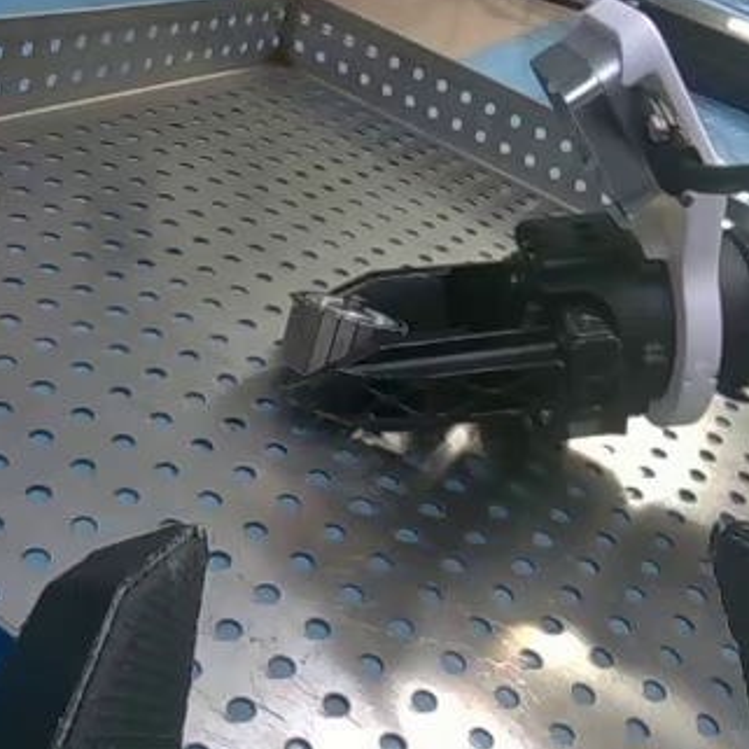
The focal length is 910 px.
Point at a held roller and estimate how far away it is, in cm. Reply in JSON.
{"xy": [337, 332], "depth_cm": 26.3}
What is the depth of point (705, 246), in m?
0.243
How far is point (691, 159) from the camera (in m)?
0.231
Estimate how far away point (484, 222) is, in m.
0.416
